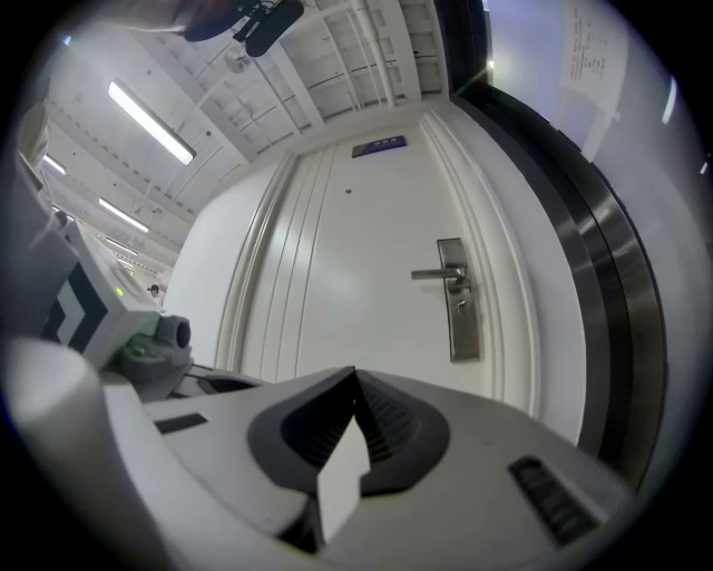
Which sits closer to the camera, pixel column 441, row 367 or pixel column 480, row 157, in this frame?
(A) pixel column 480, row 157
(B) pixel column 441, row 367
B

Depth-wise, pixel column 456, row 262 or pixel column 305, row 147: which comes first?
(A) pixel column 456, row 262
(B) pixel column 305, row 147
A

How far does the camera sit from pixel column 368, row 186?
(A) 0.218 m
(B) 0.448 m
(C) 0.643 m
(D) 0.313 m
C

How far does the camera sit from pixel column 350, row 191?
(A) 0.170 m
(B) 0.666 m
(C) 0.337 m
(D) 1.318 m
B

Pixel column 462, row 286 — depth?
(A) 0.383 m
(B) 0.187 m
A

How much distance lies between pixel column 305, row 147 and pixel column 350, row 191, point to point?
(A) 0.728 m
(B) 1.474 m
A

